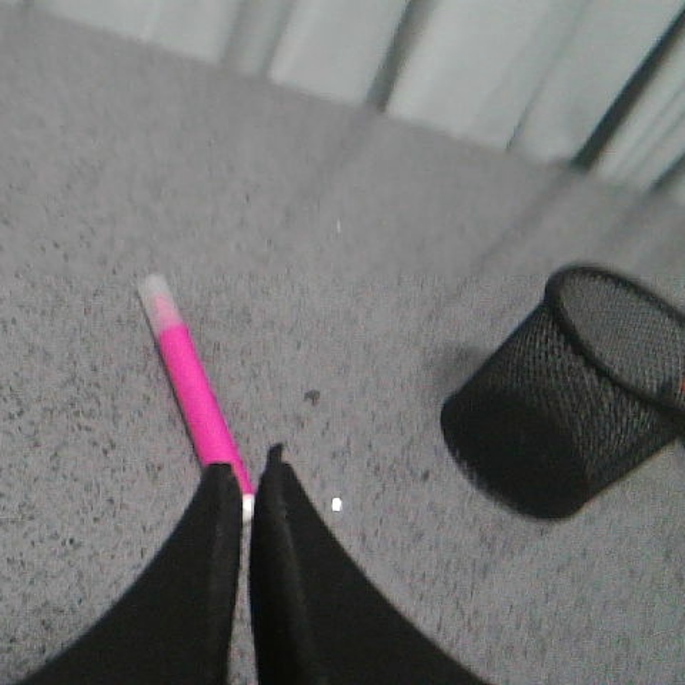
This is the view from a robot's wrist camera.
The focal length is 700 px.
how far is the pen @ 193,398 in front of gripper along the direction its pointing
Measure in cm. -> It's 17.1 cm.
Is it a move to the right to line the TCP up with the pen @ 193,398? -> No
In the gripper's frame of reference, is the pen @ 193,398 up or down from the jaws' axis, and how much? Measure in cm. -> You'd move 6.7 cm down.
